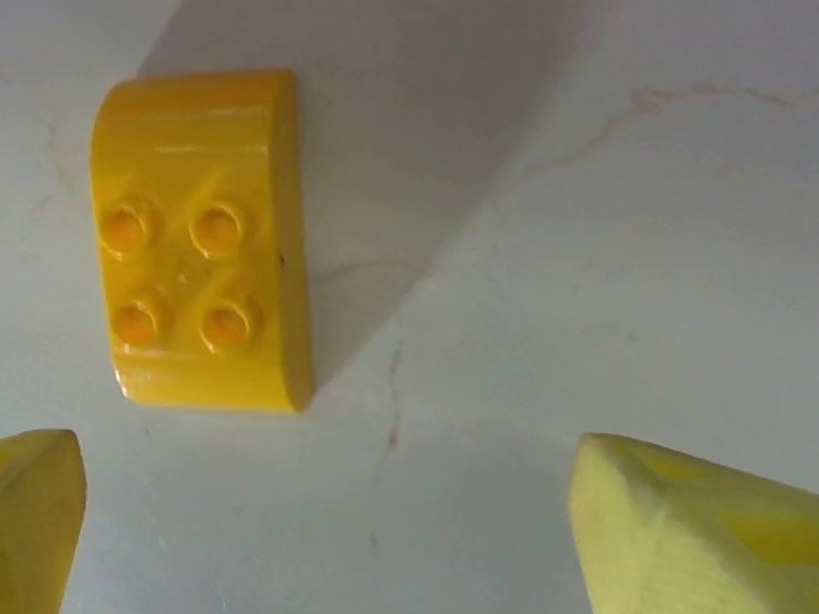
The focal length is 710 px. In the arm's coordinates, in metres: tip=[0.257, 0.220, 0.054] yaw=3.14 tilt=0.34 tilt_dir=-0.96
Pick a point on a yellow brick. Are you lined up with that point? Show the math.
Yellow brick: at (197, 187)
Spot straight below the gripper: (370, 355)
Error right in the image ≈ -0.026 m
Error up in the image ≈ 0.034 m
Image right, in the arm's axes = (cos(yaw), sin(yaw)) = (cos(3.14), sin(3.14)) = (-1.000, 0.002)
Image up, in the arm's axes = (-sin(yaw), cos(yaw)) = (-0.002, -1.000)
Move = error right * image right + error up * image up = -0.026 * (-1.000, 0.002) + 0.034 * (-0.002, -1.000) = (0.026, -0.034) m
Goal = tip + move = (0.257, 0.220) + (0.026, -0.034) = (0.283, 0.186) m
Length of the move = sqrt(0.026^2 + (-0.034)^2) = 0.043 m
Lined up (within 0.02 m)? 0.043 >= 0.02, so no
